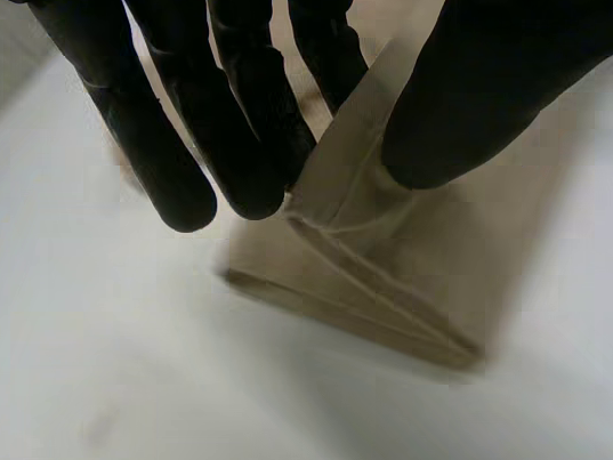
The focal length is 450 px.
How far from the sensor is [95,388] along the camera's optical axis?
0.281 meters

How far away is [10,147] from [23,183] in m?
0.113

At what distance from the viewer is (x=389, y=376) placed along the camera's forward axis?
8.33 inches

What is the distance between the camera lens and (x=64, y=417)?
280mm

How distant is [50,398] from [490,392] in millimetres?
270

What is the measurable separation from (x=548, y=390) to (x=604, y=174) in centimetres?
10.9

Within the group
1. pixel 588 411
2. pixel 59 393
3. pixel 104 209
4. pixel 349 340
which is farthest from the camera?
pixel 104 209

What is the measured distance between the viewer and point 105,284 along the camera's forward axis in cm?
32.8

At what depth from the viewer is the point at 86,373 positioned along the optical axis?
0.954 ft

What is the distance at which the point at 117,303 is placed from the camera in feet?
1.026

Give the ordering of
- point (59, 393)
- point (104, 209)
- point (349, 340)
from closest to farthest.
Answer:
point (349, 340) < point (59, 393) < point (104, 209)

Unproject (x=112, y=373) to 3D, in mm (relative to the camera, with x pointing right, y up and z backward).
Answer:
(-122, -91, -281)

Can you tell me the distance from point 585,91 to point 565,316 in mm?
129

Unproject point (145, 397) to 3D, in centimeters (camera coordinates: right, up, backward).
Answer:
(-9.4, -9.8, -26.1)

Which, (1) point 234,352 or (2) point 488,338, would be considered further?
(1) point 234,352

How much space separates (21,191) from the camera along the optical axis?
1.576 feet

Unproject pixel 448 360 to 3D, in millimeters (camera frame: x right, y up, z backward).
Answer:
(65, -59, -205)

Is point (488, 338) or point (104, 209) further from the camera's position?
point (104, 209)

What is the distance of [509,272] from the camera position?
0.691ft

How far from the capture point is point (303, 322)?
24.5cm

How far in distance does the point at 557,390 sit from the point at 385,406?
0.235 feet

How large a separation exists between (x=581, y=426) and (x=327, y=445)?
0.105 m

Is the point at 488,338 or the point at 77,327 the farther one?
the point at 77,327
